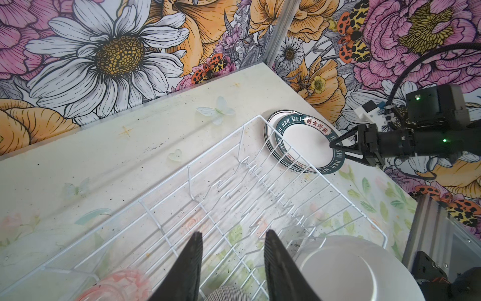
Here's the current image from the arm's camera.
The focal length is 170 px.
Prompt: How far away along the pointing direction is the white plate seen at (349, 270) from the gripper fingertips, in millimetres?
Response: 89

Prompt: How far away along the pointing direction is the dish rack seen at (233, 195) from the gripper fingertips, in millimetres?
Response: 246

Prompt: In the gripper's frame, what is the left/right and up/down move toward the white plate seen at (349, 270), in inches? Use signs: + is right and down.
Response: (7.1, 7.5)

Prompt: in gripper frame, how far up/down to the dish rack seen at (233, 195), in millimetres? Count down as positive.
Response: 190

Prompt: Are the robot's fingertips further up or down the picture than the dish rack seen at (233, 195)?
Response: down

